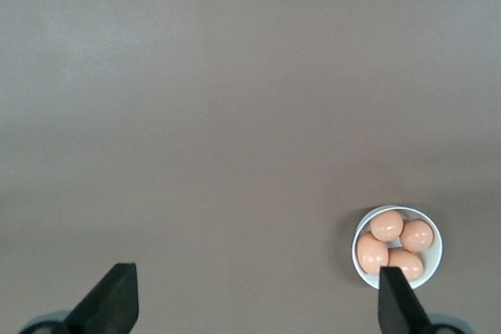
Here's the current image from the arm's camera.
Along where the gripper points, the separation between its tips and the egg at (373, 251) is 0.360 m.
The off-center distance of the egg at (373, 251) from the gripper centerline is 0.125 m to the right.
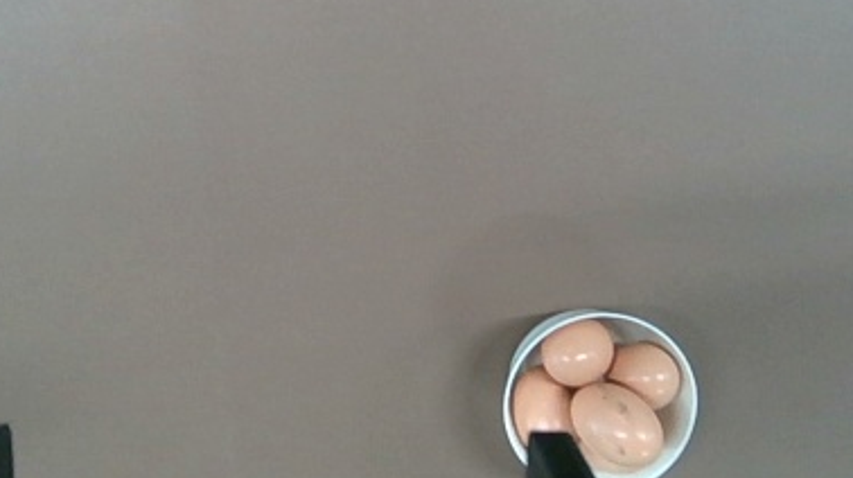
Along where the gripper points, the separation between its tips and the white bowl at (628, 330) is 0.377 m.
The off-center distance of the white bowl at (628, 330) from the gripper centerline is 0.200 m to the right.
